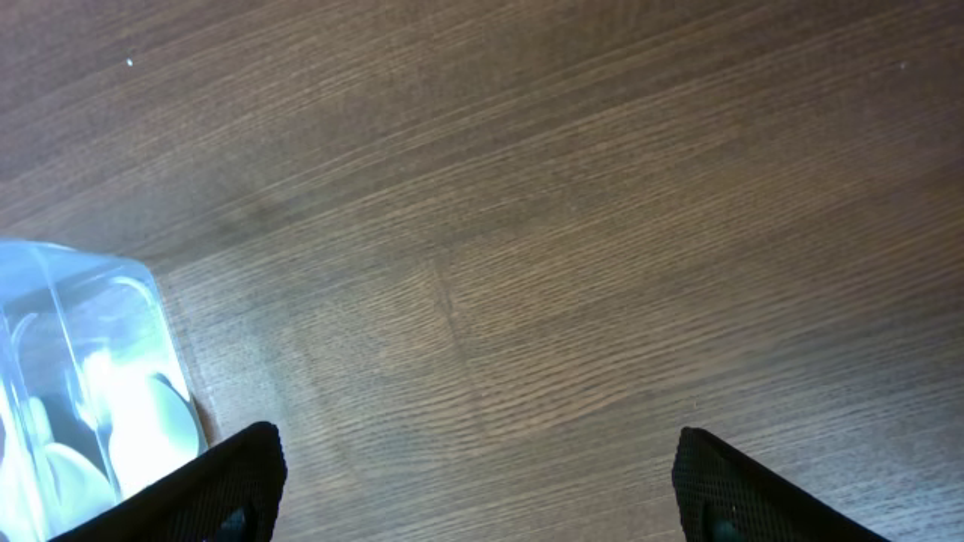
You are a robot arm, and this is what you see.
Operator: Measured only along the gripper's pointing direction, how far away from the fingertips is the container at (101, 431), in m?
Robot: Still 0.138 m.
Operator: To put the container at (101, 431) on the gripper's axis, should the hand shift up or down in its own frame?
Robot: Go down.
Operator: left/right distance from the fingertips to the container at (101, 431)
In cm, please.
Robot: It comes to 21.4 cm to the left.
